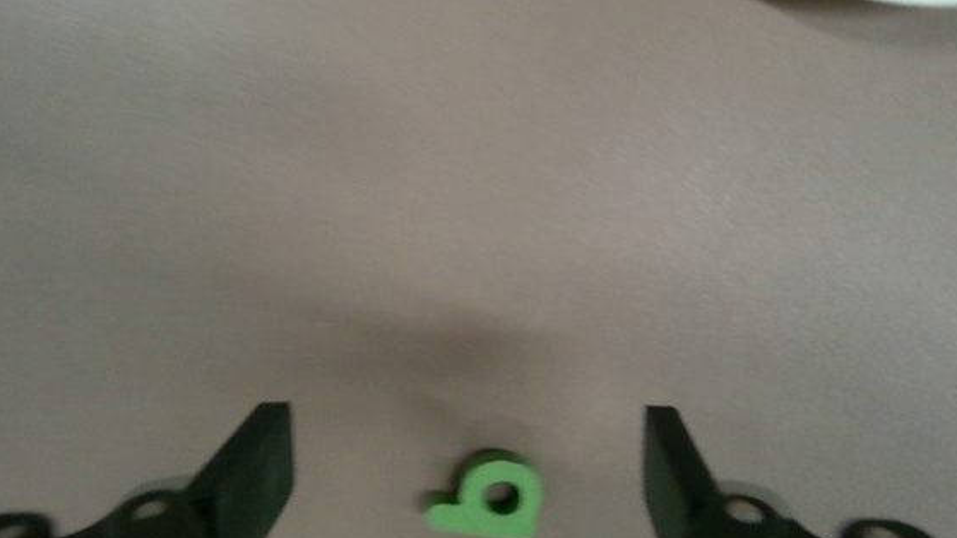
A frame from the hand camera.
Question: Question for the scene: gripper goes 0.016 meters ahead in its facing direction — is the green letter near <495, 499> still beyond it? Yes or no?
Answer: Yes.

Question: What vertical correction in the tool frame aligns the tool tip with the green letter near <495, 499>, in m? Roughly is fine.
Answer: I'd say 0.03 meters down.

